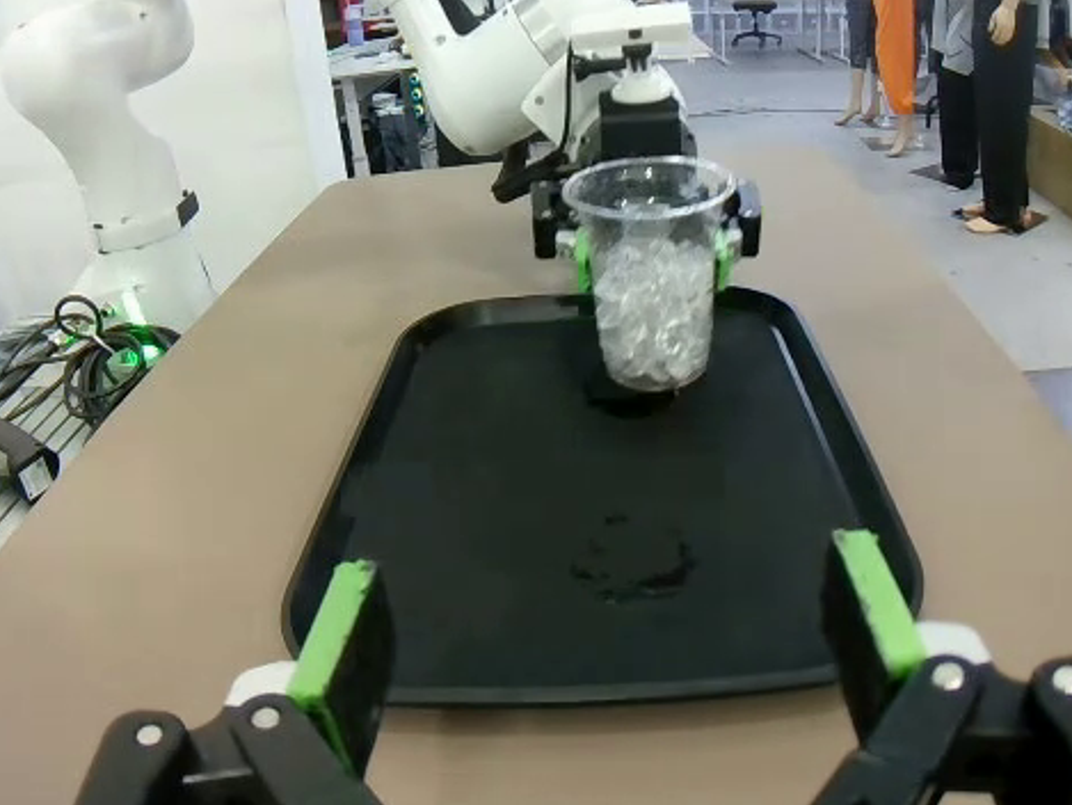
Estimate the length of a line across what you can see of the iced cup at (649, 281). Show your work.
Real size ≈ 12.5 cm
Opposite edges: (649, 158), (649, 389)
Size in the image = 389 - 158 = 231 px
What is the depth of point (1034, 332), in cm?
213.9
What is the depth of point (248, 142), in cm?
190.6
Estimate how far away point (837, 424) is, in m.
0.39
